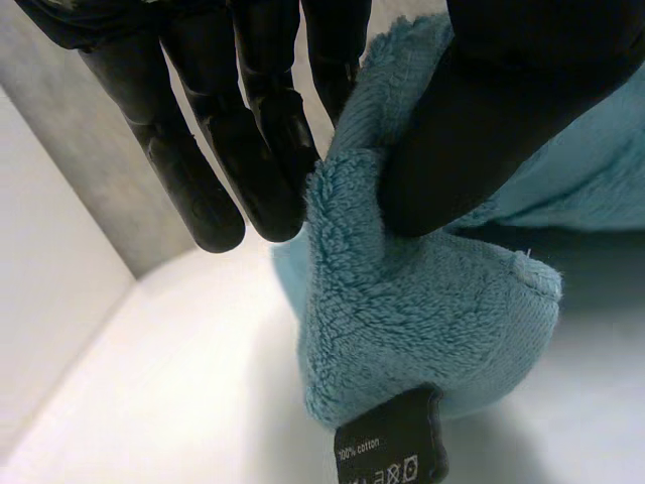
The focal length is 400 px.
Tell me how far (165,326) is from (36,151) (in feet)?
1.127

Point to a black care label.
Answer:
[393,448]

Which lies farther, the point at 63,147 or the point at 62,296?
the point at 63,147

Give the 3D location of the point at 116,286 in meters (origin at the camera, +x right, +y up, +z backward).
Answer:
(-0.310, -0.062, -0.589)

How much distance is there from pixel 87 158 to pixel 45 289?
0.777 feet

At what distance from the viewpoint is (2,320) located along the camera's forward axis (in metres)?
0.386

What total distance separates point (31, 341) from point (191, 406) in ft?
0.807

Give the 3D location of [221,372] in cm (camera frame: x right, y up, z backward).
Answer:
(-7.8, -9.7, -30.1)

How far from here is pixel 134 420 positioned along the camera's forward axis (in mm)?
289

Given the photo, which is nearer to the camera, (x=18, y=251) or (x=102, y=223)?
(x=18, y=251)

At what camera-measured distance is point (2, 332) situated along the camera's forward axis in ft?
1.247

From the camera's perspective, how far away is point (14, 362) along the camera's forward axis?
0.377 meters

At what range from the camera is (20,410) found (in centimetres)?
35.8

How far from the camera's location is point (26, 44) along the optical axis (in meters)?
0.542

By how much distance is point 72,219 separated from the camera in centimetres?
56.0

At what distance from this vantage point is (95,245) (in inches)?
23.00

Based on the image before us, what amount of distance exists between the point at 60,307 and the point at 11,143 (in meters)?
0.230

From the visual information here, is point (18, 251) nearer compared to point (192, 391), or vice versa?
point (192, 391)
